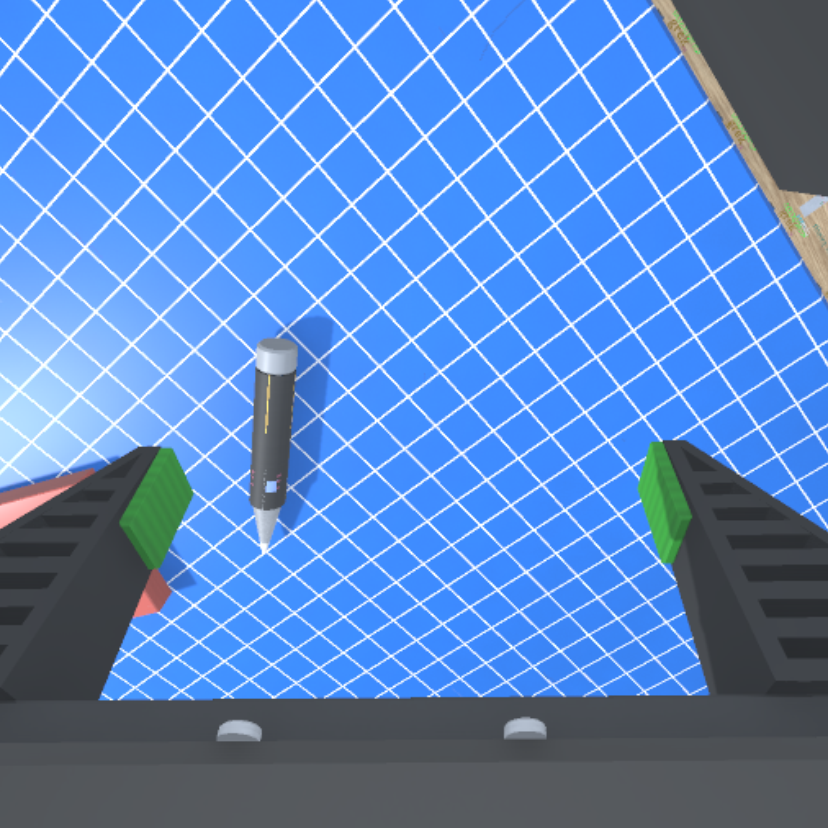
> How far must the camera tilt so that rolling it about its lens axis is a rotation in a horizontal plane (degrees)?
27°
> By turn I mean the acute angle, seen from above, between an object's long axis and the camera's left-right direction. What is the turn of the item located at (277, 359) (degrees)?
81°
